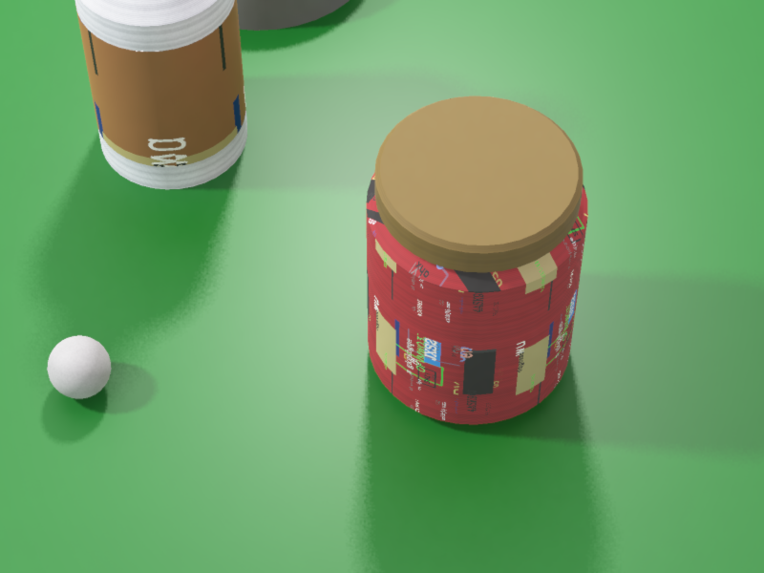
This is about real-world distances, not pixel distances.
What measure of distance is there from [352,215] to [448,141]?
132 millimetres

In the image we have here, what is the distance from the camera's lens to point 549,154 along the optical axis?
27.12 inches

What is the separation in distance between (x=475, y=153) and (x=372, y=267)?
0.060m

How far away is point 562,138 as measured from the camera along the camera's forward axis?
0.693 m

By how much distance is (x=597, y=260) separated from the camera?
802mm

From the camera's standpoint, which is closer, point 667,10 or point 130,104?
point 130,104

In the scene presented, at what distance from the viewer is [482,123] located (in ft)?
2.290

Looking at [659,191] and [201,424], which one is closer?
[201,424]

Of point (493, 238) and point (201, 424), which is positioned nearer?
point (493, 238)

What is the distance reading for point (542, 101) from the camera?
2.816ft

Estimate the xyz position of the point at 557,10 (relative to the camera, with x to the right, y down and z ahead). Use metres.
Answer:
(0.083, -0.132, 0.895)

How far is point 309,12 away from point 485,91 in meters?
0.093

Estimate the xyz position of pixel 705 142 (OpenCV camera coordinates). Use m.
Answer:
(0.145, -0.064, 0.843)

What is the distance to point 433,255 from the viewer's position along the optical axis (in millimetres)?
671

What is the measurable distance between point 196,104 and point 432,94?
12.5cm

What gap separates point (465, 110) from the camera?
0.702 m

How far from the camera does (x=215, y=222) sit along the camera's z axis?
81.5cm
